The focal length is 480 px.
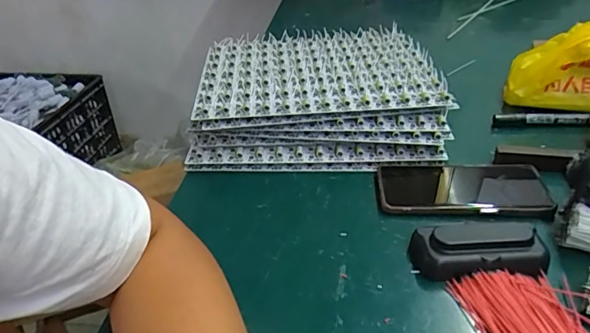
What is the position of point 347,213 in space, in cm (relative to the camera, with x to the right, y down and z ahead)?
(5.3, 4.7, 47.6)

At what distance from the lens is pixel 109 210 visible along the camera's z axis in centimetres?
29.5

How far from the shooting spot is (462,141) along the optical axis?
55.3 centimetres

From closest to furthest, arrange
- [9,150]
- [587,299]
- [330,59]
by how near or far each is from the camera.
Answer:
[9,150], [587,299], [330,59]

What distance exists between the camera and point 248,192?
50.9 centimetres

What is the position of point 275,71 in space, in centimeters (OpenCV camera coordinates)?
(-2.6, -12.7, 63.6)

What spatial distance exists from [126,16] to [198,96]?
1.116m

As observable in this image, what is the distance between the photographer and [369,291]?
1.295 ft

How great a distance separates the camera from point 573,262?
41.2 cm

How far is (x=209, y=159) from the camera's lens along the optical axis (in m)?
0.545

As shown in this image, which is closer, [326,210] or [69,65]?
[326,210]

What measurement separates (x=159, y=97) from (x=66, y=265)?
4.762 feet

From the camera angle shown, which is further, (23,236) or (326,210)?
(326,210)

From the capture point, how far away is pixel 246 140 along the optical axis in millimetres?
557

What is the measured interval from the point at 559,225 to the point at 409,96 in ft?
0.679

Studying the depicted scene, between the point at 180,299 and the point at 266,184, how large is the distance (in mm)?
238

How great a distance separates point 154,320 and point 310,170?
0.943ft

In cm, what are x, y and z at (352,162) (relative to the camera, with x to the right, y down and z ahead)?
(6.5, -0.5, 54.1)

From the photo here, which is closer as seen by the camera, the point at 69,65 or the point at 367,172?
the point at 367,172

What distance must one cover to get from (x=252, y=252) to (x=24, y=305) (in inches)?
7.53

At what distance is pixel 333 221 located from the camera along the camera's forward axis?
465mm

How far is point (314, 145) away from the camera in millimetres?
548

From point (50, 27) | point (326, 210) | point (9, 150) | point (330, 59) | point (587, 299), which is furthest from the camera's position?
point (50, 27)
